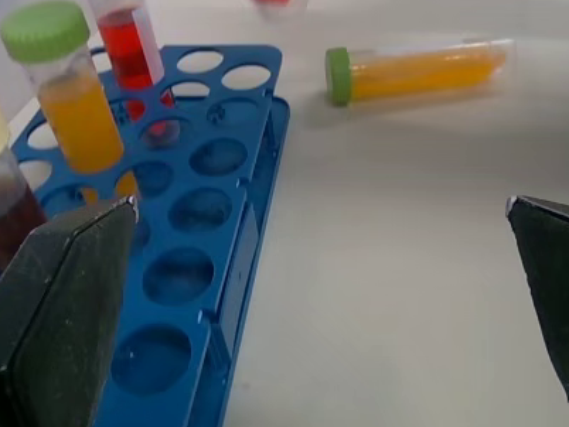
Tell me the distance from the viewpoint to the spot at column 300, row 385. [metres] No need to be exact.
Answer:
0.23 meters
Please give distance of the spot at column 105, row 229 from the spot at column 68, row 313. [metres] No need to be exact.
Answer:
0.02 meters
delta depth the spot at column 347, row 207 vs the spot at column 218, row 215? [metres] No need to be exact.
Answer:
0.04 meters
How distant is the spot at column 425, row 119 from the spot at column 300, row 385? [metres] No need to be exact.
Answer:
0.18 meters
